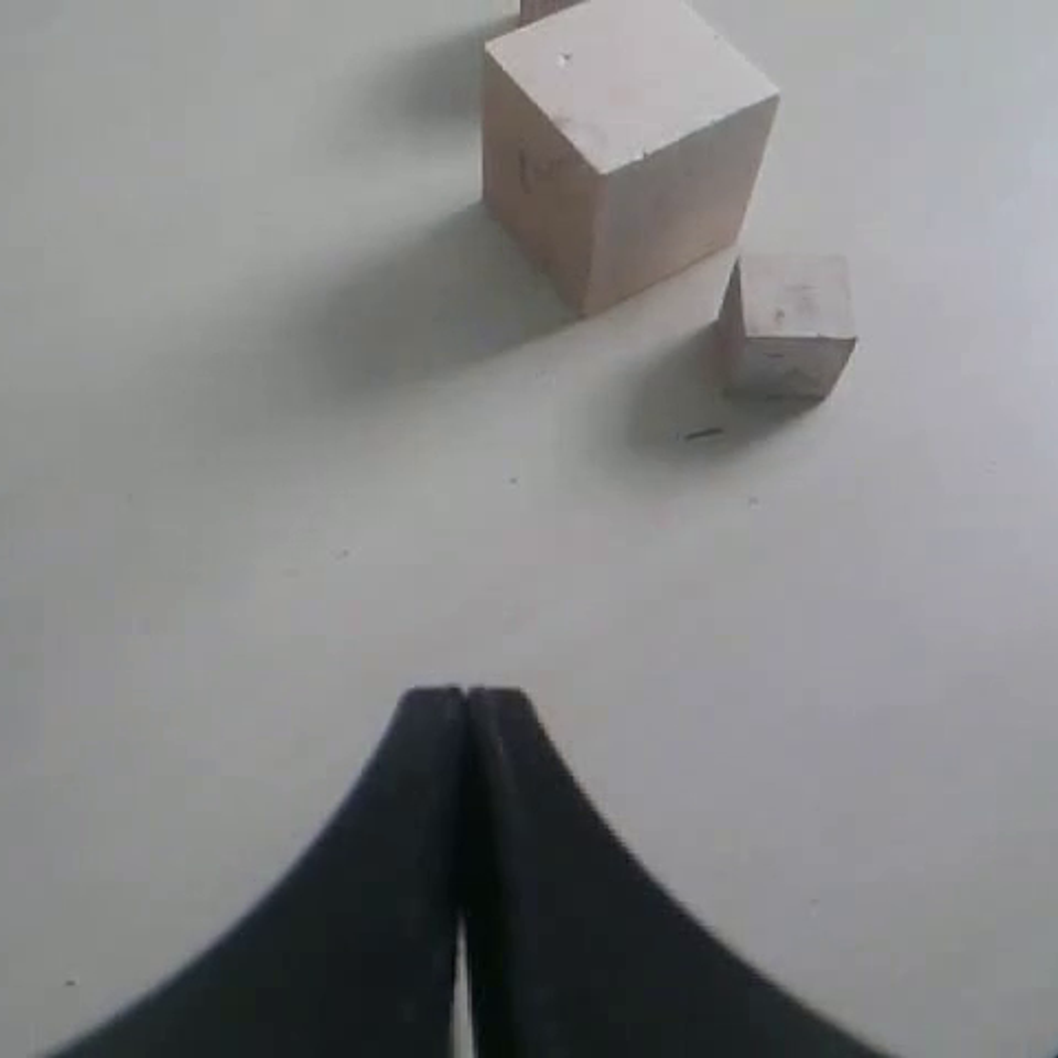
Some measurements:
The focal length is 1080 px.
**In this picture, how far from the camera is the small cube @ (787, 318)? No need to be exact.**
16 in

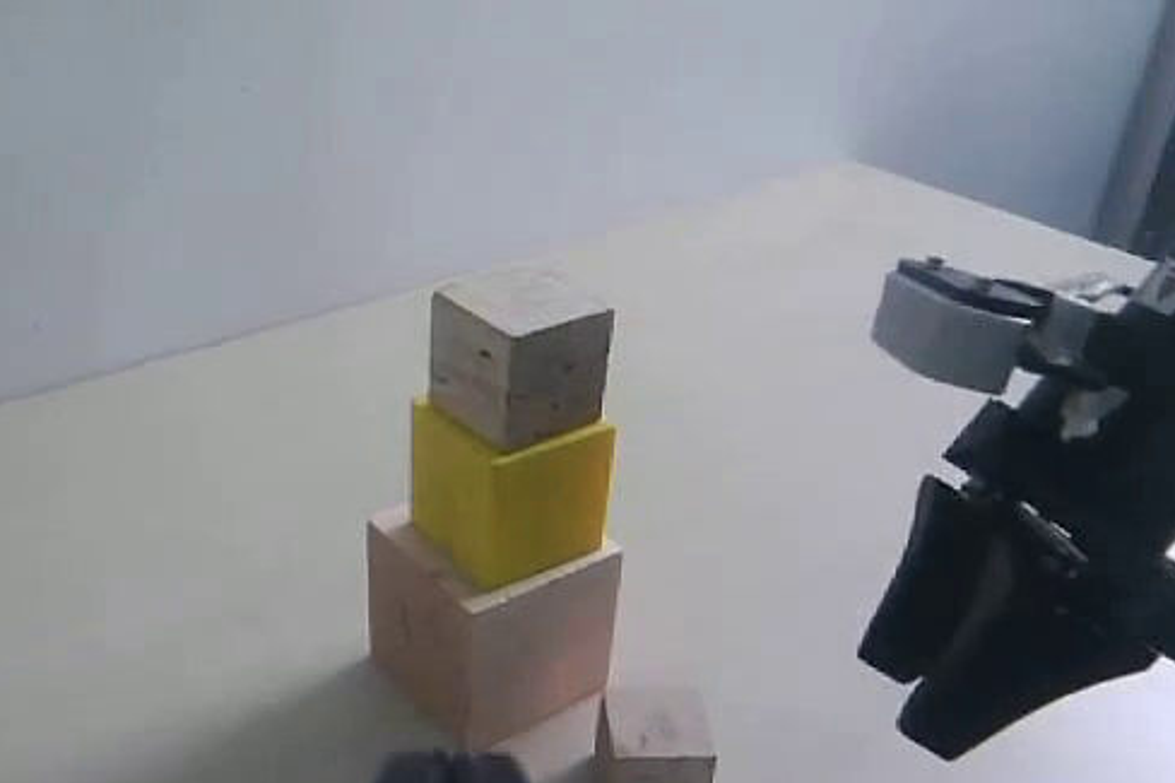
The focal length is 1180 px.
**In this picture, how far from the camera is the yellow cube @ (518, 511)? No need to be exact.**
18 in

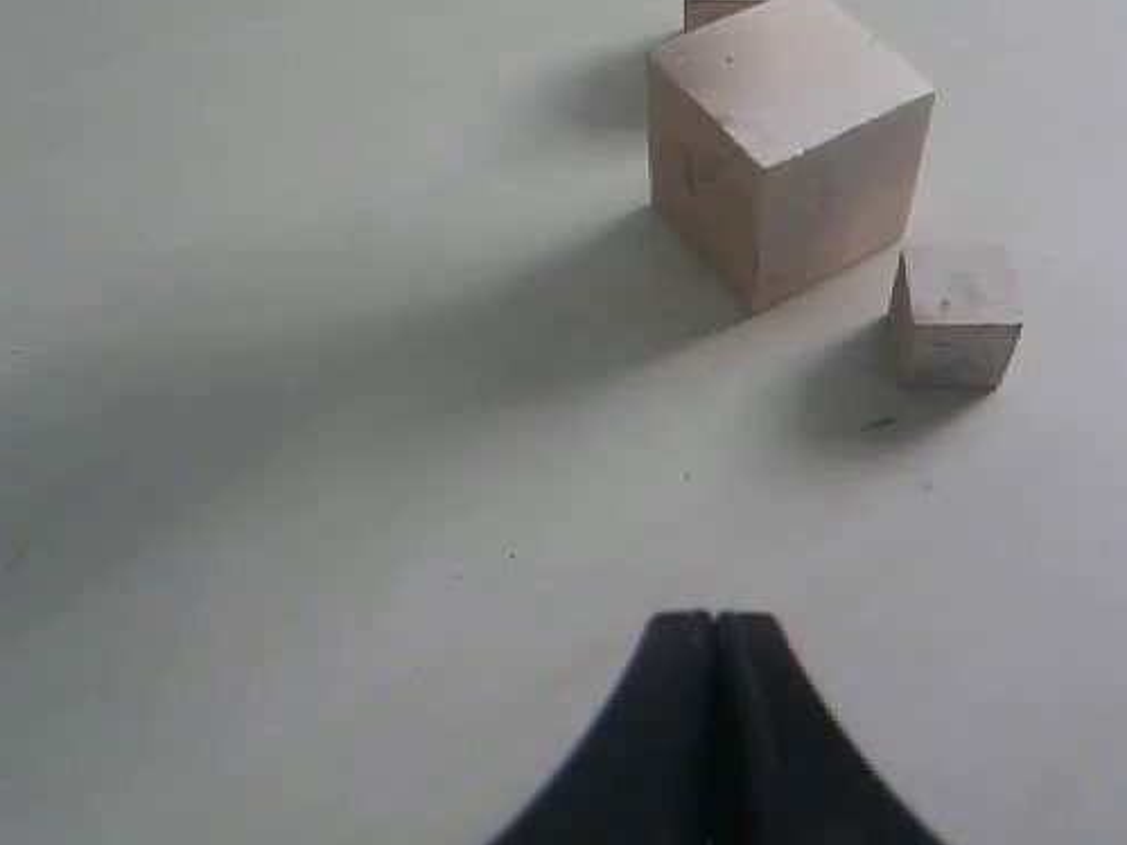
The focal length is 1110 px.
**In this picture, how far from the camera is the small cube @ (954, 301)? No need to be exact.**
16 in

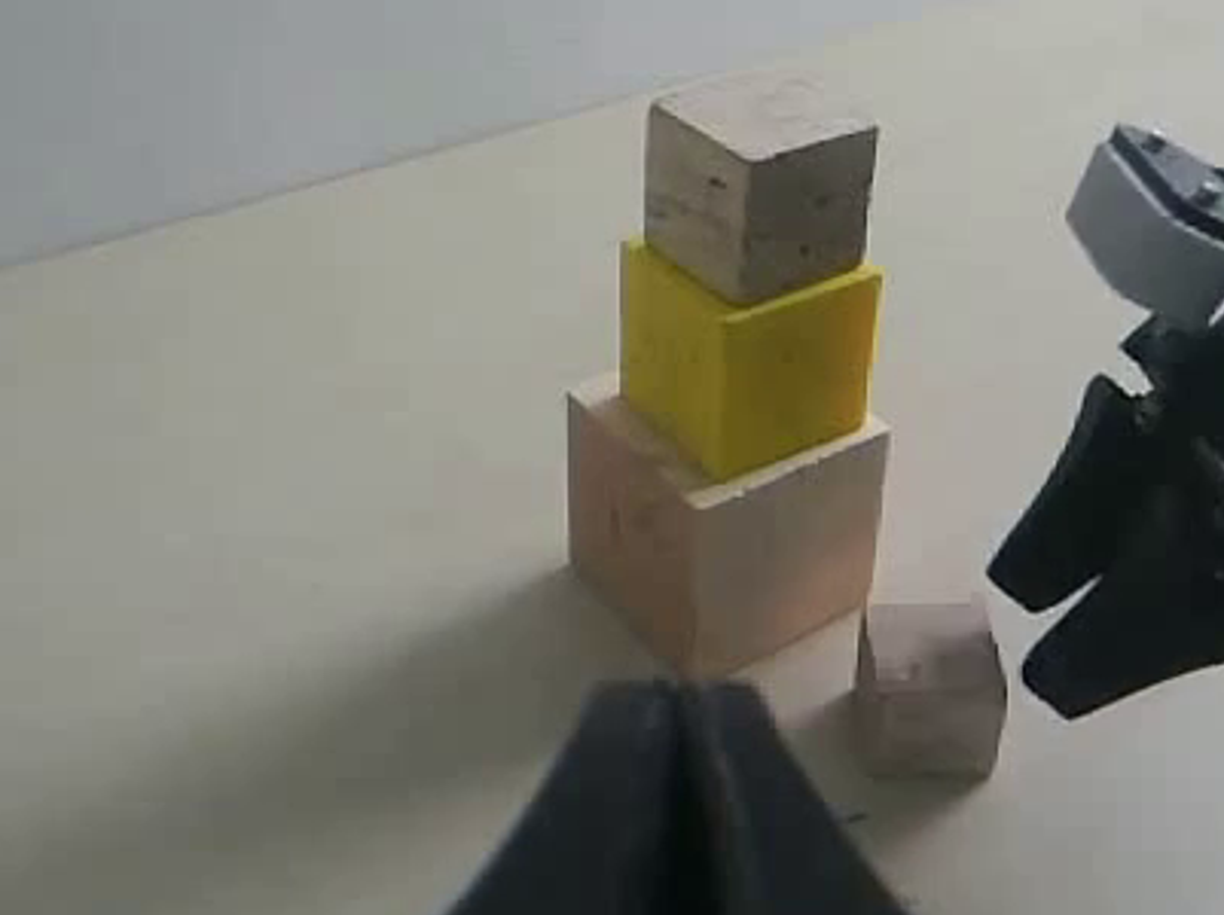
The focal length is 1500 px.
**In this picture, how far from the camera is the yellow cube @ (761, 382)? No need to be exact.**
18 in

